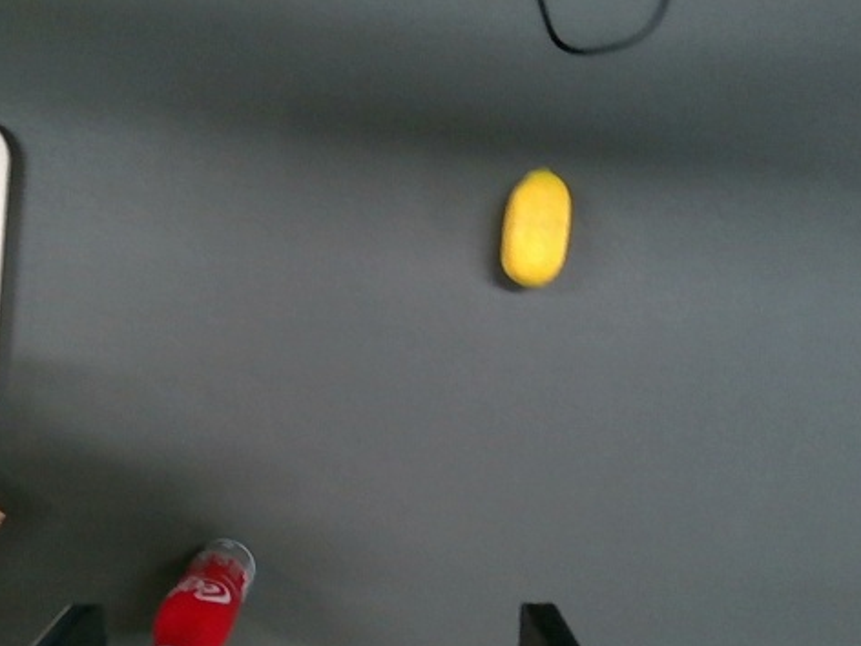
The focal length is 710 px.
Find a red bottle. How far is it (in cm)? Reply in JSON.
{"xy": [196, 615], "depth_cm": 47.9}
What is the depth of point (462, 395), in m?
0.590
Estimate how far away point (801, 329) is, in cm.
58.0
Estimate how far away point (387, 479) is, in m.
0.599
